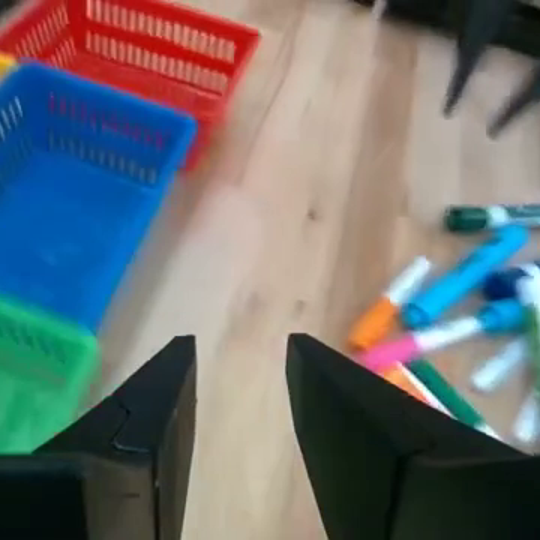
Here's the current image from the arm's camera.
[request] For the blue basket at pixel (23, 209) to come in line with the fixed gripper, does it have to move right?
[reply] Yep.
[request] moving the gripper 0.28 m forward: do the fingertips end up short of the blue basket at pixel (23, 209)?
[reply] Nope.
